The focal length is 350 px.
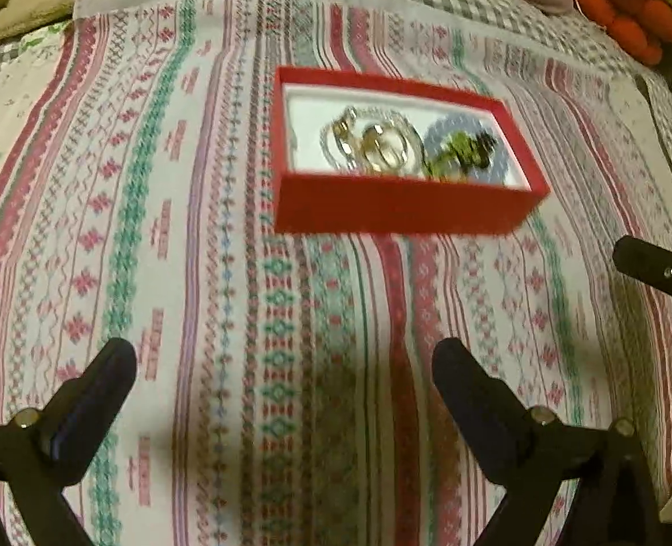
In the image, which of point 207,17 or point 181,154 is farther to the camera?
point 207,17

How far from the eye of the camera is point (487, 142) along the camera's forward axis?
215 millimetres

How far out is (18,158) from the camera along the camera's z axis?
0.200 meters

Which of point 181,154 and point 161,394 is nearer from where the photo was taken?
point 161,394

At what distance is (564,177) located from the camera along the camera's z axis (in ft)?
0.957

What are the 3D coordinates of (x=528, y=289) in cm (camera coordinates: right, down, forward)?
(14.3, 1.5, 23.4)

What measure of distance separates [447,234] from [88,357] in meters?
0.237

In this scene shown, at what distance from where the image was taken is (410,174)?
20.4 centimetres

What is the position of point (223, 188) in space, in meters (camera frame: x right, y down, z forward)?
(-0.070, -0.053, 0.207)

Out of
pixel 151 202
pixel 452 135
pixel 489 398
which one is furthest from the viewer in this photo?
pixel 452 135

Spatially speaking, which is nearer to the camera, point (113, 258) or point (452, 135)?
point (113, 258)

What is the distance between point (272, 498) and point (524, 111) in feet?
1.324

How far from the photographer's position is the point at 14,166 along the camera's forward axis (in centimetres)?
19.6

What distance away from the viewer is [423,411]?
184mm

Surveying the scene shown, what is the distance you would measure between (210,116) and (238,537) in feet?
0.888

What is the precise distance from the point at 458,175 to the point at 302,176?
3.96 inches

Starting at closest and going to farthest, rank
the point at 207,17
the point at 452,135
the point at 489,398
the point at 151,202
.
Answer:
1. the point at 489,398
2. the point at 151,202
3. the point at 452,135
4. the point at 207,17

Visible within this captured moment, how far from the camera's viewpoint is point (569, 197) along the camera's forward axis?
11.07 inches

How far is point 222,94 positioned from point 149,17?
0.545 ft

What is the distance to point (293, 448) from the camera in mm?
160

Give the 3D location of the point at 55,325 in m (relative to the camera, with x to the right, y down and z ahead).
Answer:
(-0.161, 0.035, 0.157)

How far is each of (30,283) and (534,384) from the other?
1.120 feet

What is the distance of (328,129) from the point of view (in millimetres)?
204
